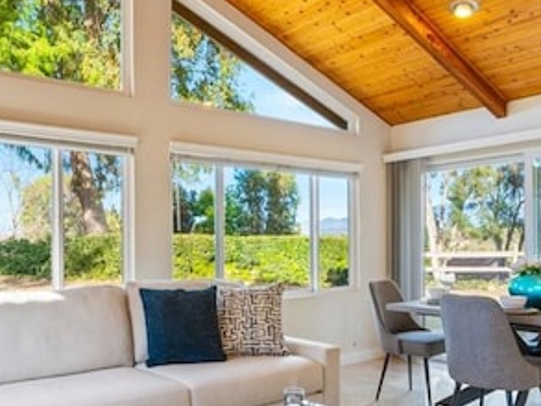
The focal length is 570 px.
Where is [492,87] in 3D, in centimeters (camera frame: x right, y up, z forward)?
(187, 98, 523)

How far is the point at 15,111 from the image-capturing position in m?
3.59

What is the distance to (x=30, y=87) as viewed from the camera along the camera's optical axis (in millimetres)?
3684

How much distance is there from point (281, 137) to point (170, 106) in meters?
1.16

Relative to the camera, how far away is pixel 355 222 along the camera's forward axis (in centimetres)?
582

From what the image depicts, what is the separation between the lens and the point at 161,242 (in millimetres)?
4265

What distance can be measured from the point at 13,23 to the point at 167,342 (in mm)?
2344

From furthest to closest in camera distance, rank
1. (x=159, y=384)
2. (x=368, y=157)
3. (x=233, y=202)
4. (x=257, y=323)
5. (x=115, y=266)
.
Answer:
(x=368, y=157), (x=233, y=202), (x=115, y=266), (x=257, y=323), (x=159, y=384)

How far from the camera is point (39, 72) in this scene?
378 cm

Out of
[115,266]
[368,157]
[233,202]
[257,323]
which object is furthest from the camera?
[368,157]

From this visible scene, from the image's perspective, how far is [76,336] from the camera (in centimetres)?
296

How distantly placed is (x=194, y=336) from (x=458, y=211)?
3.44 metres

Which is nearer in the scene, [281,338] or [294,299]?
[281,338]

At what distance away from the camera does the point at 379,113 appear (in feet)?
19.9

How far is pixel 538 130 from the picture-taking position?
4992mm

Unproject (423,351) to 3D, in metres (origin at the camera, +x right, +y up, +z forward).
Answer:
(1.04, -1.03, 4.05)

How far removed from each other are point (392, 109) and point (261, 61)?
4.88 ft

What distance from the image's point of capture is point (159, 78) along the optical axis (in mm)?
4388

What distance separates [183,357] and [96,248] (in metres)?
1.29

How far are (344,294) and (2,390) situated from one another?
12.1 feet

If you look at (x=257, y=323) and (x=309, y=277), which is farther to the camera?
(x=309, y=277)

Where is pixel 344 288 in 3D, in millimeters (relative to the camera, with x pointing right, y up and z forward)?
(695, -840, 5656)

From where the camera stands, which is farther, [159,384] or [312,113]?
[312,113]
